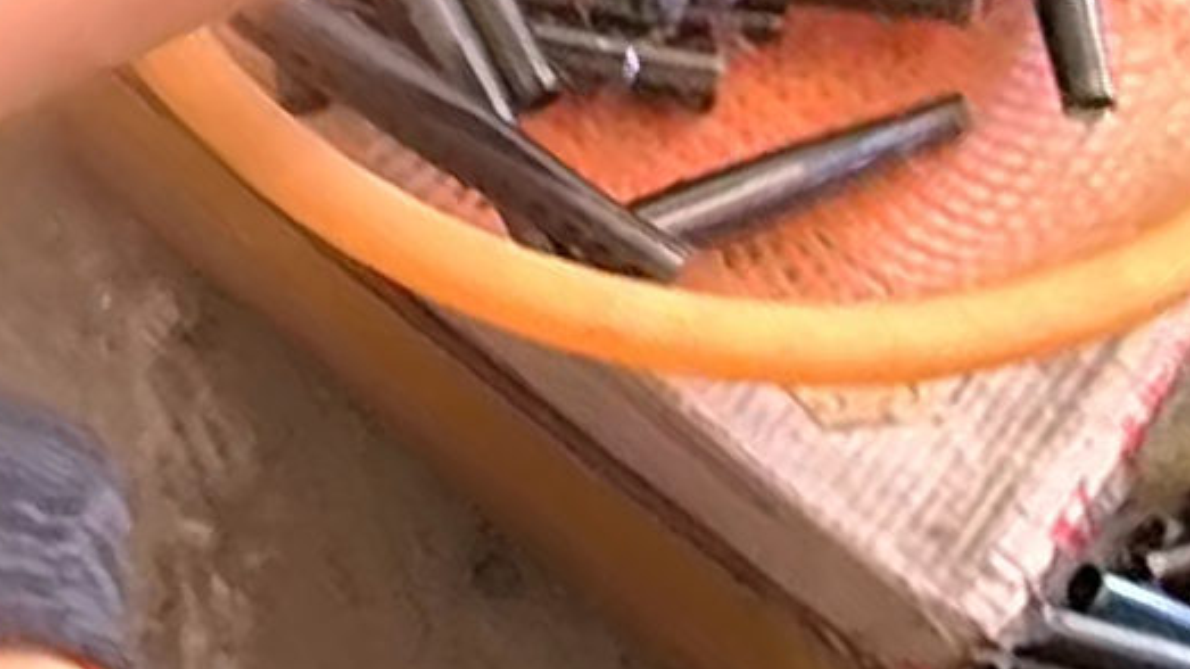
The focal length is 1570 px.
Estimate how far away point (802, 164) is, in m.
0.485
